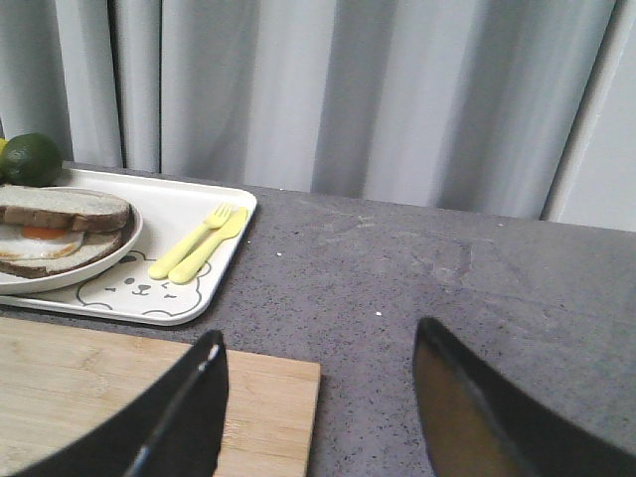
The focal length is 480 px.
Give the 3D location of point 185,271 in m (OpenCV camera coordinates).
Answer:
(-0.137, 0.045, 0.492)

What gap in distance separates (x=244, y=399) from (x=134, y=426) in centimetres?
29.3

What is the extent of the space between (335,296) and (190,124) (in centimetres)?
37.1

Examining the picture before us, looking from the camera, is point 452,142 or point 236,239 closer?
point 236,239

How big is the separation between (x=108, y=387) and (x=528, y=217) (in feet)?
1.89

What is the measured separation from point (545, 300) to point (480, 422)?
48.5cm

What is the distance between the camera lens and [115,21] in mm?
649

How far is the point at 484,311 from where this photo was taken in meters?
0.49

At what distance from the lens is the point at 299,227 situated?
0.61 meters

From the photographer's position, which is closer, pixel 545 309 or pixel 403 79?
pixel 545 309

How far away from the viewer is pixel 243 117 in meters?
0.71

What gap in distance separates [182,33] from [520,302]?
530mm

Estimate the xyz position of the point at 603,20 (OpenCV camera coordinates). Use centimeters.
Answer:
(32.4, -23.8, 56.2)

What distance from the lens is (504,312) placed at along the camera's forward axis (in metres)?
0.49

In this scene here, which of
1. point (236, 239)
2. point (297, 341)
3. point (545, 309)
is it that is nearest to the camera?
point (297, 341)

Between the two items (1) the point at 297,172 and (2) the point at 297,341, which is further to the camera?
(1) the point at 297,172

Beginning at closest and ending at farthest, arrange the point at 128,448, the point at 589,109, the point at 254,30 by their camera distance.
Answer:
the point at 128,448, the point at 589,109, the point at 254,30

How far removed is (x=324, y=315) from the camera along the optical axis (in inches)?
18.32

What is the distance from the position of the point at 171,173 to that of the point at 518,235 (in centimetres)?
50.3

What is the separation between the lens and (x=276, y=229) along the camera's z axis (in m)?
0.60

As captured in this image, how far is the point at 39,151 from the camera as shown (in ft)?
2.00

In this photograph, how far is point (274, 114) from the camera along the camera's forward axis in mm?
702

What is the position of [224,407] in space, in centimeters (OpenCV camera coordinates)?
(-2.0, 3.8, 10.2)
